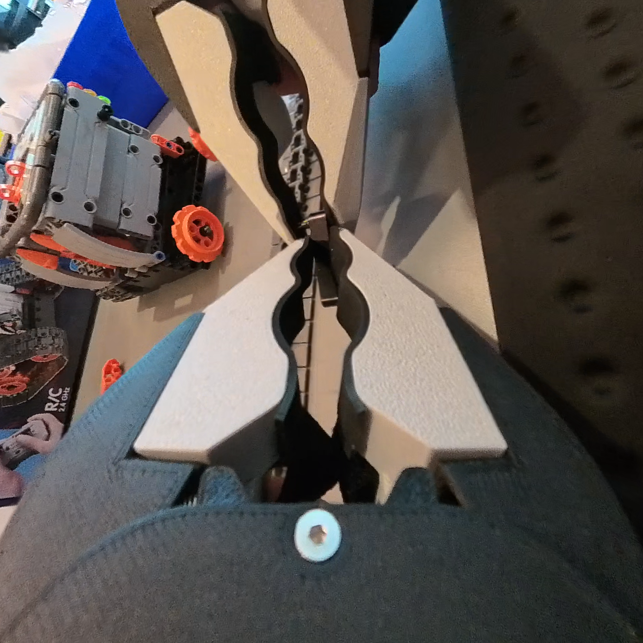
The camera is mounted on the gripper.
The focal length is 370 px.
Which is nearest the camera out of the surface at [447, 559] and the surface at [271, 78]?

the surface at [447, 559]

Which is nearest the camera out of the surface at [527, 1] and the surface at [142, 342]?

the surface at [527, 1]

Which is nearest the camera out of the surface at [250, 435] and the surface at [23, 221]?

the surface at [250, 435]

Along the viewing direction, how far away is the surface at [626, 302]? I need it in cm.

9.7 centimeters

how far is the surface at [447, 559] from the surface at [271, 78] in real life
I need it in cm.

17.2 centimeters

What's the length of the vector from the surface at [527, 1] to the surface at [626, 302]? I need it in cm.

11.6 centimeters

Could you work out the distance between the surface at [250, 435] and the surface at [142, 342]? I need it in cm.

29.1 centimeters

